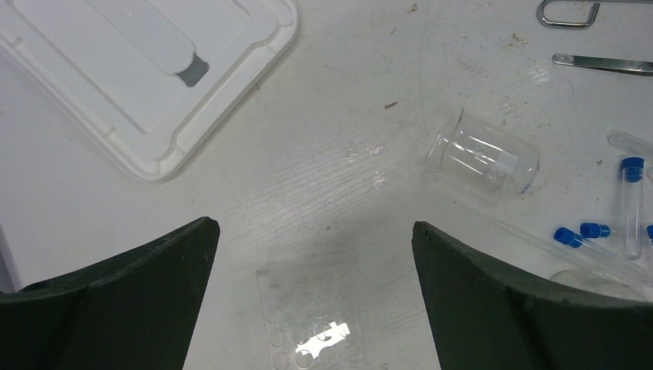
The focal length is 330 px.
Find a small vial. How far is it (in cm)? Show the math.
Position in the image: (631, 163)
Edges: (632, 157), (632, 260)
Size in the image = 260 - 157 = 103 px
True size ~ 8.6 cm
Depth = focal length * true size / size in the image = 330 * 8.6 / 103 = 27.6 cm
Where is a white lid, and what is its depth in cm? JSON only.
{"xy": [148, 65], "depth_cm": 31.8}
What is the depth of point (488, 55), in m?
0.296
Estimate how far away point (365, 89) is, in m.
0.304
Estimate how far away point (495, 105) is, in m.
0.293
